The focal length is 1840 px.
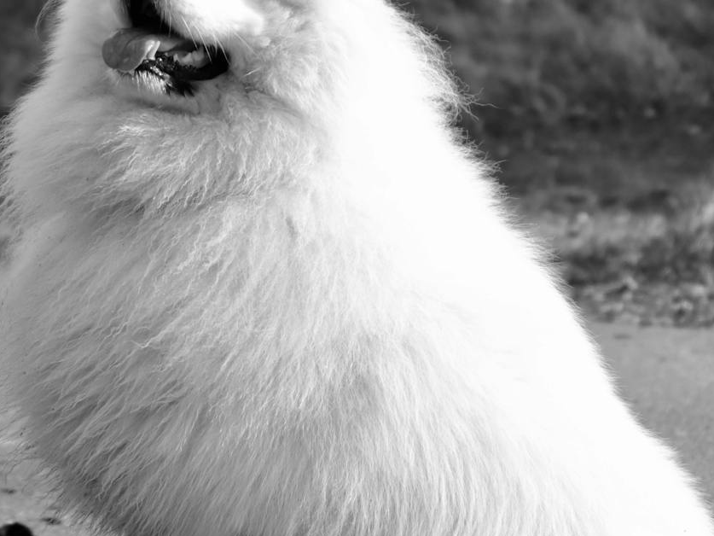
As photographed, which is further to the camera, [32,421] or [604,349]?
[604,349]

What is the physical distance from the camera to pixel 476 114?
45.3 feet

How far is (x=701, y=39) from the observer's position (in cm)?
1453

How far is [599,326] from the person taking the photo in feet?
29.3

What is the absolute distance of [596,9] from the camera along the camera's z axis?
601 inches

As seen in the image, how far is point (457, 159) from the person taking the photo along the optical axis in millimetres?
3813

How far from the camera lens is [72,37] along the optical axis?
381 cm

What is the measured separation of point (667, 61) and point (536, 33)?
53.4 inches

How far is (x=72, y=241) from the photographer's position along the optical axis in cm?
372

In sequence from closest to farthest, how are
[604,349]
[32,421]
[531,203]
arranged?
[32,421] → [604,349] → [531,203]

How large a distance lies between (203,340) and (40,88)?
0.77 metres

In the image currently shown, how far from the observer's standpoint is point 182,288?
353cm

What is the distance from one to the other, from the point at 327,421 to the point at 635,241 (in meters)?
6.93

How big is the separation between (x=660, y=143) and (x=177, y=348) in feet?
32.5

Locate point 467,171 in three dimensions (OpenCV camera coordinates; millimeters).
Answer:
(228, -200, 3812)

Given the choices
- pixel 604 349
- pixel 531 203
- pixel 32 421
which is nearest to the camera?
pixel 32 421

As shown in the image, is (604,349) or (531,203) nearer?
(604,349)

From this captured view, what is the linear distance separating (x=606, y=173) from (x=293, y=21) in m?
8.98

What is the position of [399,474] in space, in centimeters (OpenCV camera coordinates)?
(8, 38, 340)

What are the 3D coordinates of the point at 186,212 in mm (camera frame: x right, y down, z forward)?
(-335, -108, 3611)

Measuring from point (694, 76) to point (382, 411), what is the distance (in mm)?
10992

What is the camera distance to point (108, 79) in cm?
370
